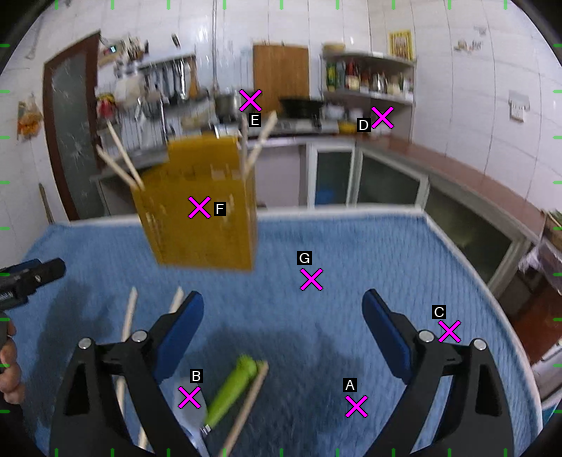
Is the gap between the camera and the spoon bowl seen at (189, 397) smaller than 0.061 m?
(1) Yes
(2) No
(2) No
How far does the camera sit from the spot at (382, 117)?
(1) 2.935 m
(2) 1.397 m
(2) 1.397 m
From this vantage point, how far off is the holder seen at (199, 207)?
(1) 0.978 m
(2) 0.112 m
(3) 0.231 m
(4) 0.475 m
(3) 0.231 m
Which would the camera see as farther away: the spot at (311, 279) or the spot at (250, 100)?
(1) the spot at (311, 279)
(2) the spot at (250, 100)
(2) the spot at (250, 100)
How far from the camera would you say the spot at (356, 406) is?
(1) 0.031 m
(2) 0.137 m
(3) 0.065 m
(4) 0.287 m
(2) 0.137 m
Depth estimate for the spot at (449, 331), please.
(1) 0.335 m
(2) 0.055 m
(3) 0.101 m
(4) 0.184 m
(4) 0.184 m
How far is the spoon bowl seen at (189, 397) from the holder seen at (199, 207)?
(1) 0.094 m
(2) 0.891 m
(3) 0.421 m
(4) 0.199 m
(4) 0.199 m
